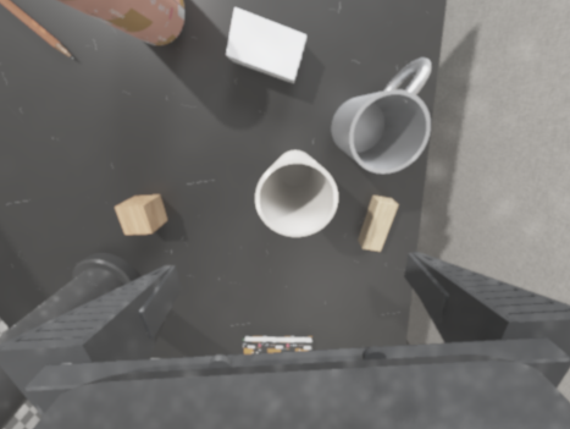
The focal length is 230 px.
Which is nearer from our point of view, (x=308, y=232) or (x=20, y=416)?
(x=308, y=232)

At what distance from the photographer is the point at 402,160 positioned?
20.6 cm

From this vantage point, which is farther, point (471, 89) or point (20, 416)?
point (471, 89)

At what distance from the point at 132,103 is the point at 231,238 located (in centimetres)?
20.9

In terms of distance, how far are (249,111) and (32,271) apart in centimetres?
43.9

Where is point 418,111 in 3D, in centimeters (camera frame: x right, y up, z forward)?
(11.1, 8.5, 19.1)

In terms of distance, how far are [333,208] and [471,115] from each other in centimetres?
72.0

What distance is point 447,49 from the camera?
0.722 meters

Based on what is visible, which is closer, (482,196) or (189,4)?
(189,4)

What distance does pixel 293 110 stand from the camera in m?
0.275

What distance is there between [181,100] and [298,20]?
156 mm

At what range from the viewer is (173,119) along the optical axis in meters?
0.284

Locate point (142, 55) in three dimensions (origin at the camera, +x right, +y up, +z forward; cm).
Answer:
(-15.8, 17.4, 25.8)

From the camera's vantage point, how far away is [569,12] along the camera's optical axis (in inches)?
15.76

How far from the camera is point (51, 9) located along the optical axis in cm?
24.4

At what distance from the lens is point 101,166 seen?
12.23 inches

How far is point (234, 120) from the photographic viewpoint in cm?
28.2
